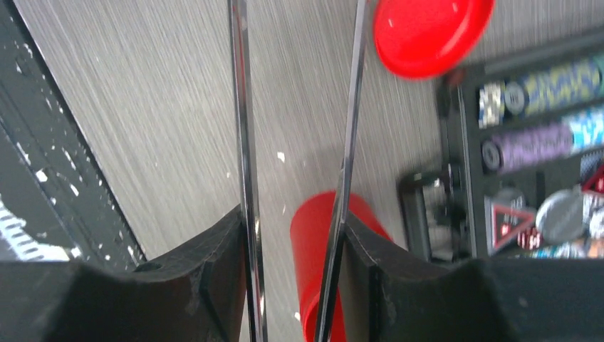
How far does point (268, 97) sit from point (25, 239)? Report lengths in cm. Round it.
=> 32 cm
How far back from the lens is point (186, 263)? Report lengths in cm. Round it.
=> 8 cm
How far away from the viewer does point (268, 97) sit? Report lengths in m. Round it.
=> 0.32 m
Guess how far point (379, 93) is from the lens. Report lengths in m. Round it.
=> 0.33 m
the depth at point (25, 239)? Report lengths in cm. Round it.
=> 34 cm
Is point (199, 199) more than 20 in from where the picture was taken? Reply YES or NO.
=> NO
